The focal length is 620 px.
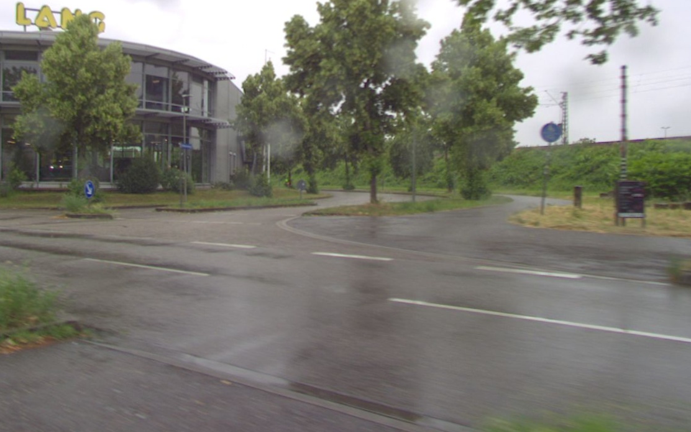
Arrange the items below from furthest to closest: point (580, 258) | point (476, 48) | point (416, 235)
point (476, 48) > point (416, 235) > point (580, 258)

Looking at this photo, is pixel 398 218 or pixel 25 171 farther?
pixel 25 171

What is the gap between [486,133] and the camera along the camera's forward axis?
110ft

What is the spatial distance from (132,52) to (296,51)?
21068 millimetres

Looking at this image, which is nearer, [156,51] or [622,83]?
[622,83]

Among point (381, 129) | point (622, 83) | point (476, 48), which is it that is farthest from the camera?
point (476, 48)

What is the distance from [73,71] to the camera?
31640 mm

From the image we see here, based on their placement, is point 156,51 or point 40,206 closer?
point 40,206

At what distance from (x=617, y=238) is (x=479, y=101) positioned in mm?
22275

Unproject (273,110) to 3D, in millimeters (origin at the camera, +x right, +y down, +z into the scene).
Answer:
(-5110, -7216, 43174)

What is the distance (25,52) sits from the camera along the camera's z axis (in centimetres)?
3652

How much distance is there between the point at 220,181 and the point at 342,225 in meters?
37.0

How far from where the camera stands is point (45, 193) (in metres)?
35.5

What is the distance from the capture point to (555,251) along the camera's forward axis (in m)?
11.6

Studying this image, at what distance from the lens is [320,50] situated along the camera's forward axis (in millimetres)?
21902

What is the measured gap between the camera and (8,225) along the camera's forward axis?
58.5 ft

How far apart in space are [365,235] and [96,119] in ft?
75.1

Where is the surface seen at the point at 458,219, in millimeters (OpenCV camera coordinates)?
(3228, 77, 18884)

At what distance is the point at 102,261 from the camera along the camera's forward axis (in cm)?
1002

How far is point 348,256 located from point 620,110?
338 inches

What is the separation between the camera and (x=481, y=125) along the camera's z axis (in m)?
33.4

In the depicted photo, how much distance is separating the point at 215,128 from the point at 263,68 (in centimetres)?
701

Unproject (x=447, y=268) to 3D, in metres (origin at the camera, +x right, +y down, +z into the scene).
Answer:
(1.45, 0.74, 9.48)
